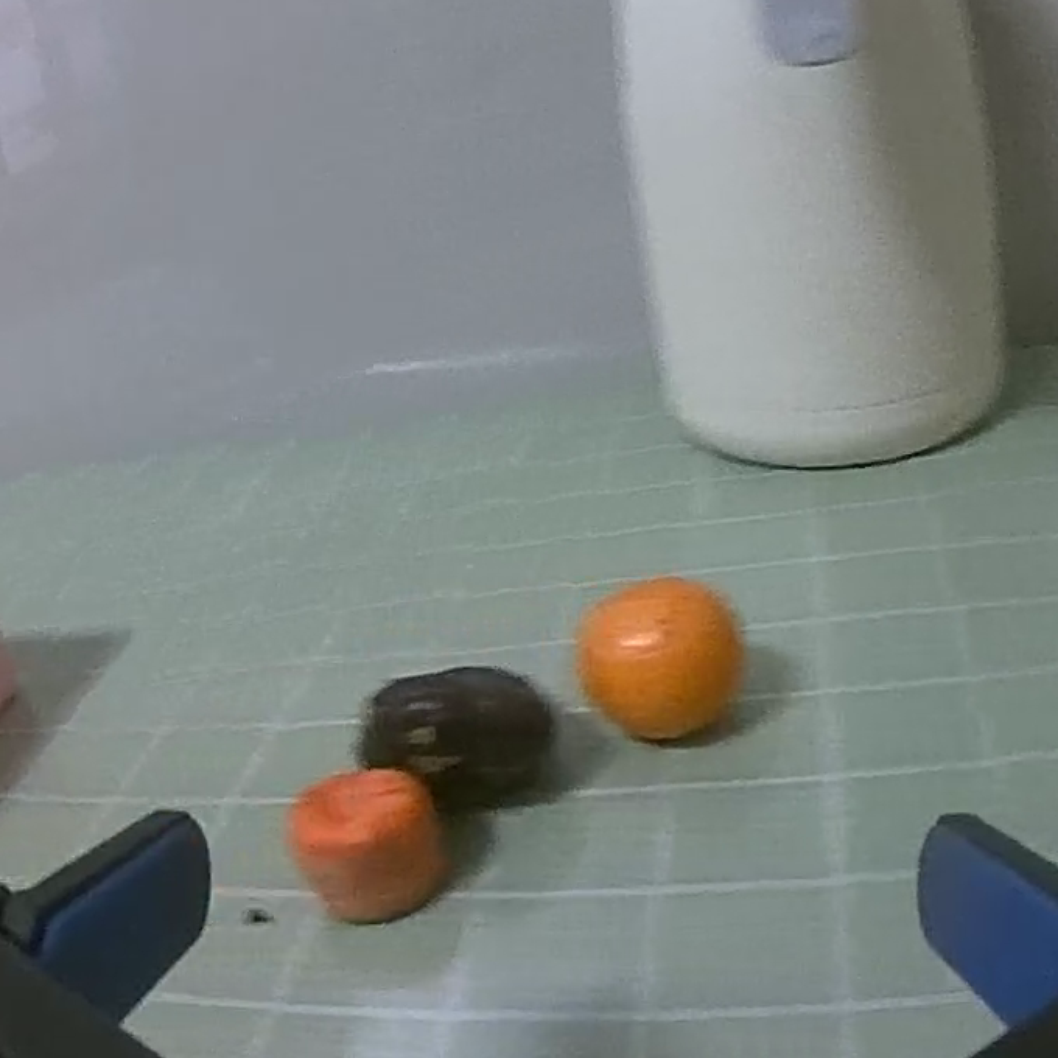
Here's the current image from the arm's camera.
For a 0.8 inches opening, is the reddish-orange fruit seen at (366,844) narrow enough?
no

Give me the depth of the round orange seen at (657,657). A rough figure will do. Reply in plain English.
The round orange seen at (657,657) is at a depth of 10 inches.

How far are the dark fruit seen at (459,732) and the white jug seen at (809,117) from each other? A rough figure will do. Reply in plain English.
The vector from the dark fruit seen at (459,732) to the white jug seen at (809,117) has a length of 8 inches.

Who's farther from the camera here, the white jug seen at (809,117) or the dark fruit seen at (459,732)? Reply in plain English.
Depth comparison of the white jug seen at (809,117) and the dark fruit seen at (459,732): the farther is the white jug.

